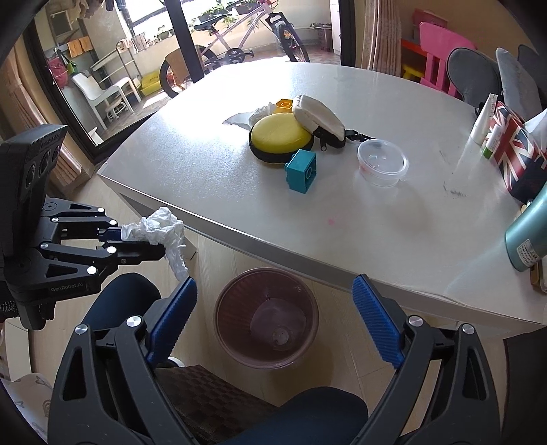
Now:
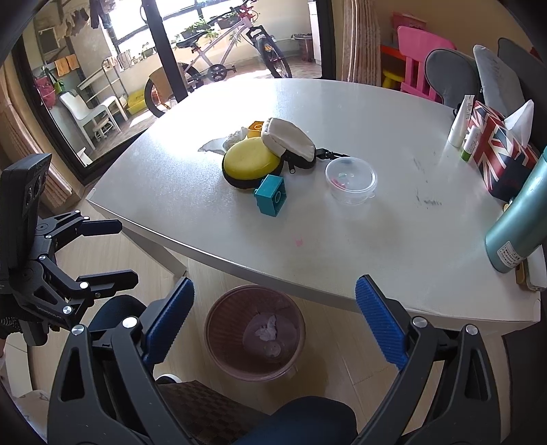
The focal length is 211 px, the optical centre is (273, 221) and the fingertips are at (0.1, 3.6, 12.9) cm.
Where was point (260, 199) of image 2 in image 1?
[292, 173]
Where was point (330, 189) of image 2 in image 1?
[359, 170]
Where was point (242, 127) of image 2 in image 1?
[270, 103]
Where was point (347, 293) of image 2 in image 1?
[377, 276]
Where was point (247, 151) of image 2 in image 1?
[277, 124]
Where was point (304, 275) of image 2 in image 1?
[334, 254]
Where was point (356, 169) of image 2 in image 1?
[387, 152]
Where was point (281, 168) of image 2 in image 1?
[311, 145]
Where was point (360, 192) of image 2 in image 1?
[392, 174]
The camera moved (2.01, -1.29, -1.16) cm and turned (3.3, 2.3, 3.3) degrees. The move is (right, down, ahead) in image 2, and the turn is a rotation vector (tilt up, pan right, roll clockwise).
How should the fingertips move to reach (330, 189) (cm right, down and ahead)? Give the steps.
Match in image 1: (359, 170)
Lens distortion: too large to triangulate
Depth ≈ 23.5 cm
Right of the camera ≈ 6.5 cm
Down from the camera ≈ -3.8 cm
From the fingertips = (right, down, depth) − fingertips = (6.5, -3.8, 23.5) − (0.1, 3.6, 12.9) = (6.4, -7.4, 10.6) cm
Between the fingers? no
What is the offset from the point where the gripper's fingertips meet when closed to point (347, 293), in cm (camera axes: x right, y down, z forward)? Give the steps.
Match in image 1: (377, 276)
Lens distortion: too large to triangulate
Depth ≈ 17.3 cm
Right of the camera ≈ 6.6 cm
Down from the camera ≈ 6.4 cm
From the fingertips = (right, down, depth) − fingertips = (6.6, 6.4, 17.3) − (0.1, 3.6, 12.9) = (6.5, 2.8, 4.4) cm
Between the fingers? no
